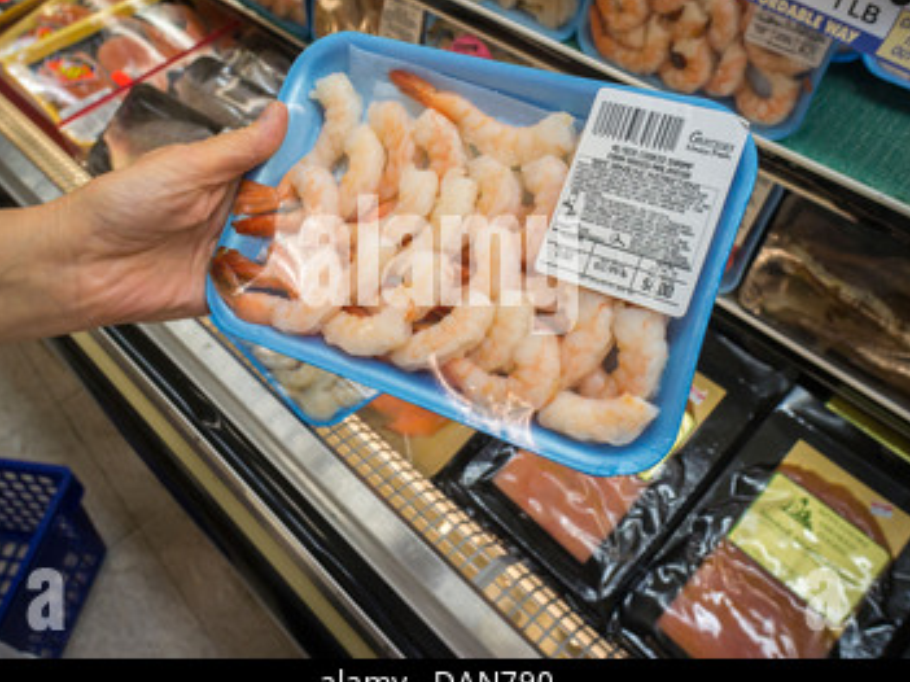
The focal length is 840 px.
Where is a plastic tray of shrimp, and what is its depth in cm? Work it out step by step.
Location: (431, 255)
Edges: (286, 141), (680, 405)
Apparent span = sqrt((680 - 286)^2 + (405 - 141)^2) = 474 px
Physical span: about 20.8 cm
Depth = focal length * physical span / apparent span = 840 * 20.8 / 474 = 36.9 cm
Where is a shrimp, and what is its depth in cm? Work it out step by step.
Location: (493, 128)
Edges: (390, 76), (569, 151)
Apparent span = sqrt((569 - 390)^2 + (151 - 76)^2) = 194 px
Physical span: about 8.7 cm
Depth = focal length * physical span / apparent span = 840 * 8.7 / 194 = 37.7 cm
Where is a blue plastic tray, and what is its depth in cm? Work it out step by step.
Location: (509, 107)
Edges: (291, 71), (680, 403)
Apparent span = sqrt((680 - 291)^2 + (403 - 71)^2) = 511 px
Physical span: about 23.3 cm
Depth = focal length * physical span / apparent span = 840 * 23.3 / 511 = 38.3 cm
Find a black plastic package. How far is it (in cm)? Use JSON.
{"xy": [799, 548], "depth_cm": 44.8}
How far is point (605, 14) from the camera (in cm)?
41.6
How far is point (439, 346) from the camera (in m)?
0.344
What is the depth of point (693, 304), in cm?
33.0
